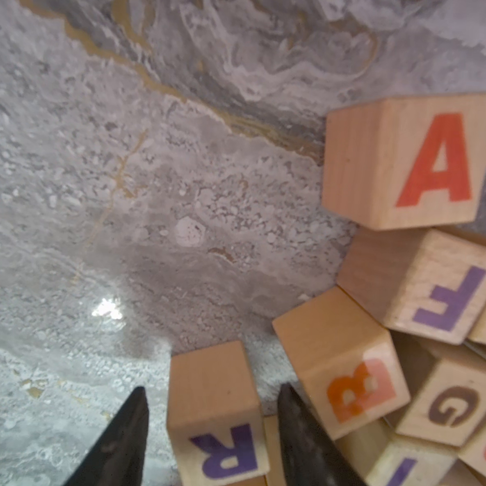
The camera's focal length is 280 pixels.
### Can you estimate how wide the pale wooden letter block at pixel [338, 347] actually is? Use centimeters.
2.9 centimeters or so.

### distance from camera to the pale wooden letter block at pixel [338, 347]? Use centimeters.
The depth is 8.4 centimeters.

